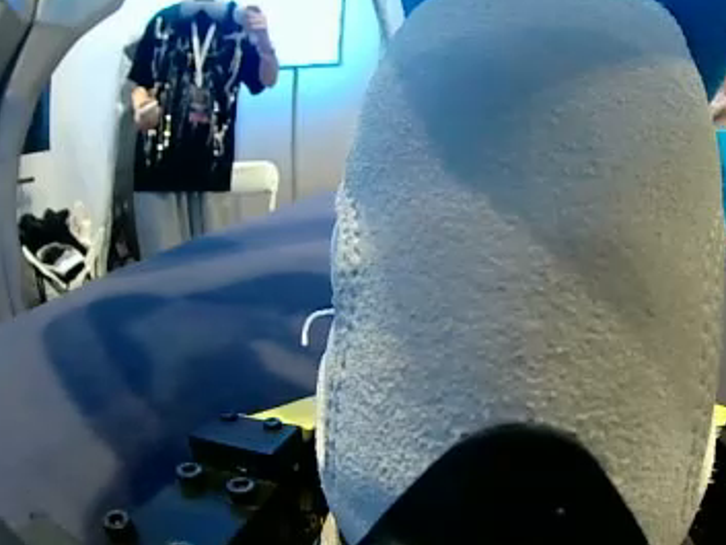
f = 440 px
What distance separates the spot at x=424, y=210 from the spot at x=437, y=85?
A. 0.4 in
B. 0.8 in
B
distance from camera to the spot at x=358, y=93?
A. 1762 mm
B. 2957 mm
A
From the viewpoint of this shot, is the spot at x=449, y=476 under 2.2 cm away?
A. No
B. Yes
A
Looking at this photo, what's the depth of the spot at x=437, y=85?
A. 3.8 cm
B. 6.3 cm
B
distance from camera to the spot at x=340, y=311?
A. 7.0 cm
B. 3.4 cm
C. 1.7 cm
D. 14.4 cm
A
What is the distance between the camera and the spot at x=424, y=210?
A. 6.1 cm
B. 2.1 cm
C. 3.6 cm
A
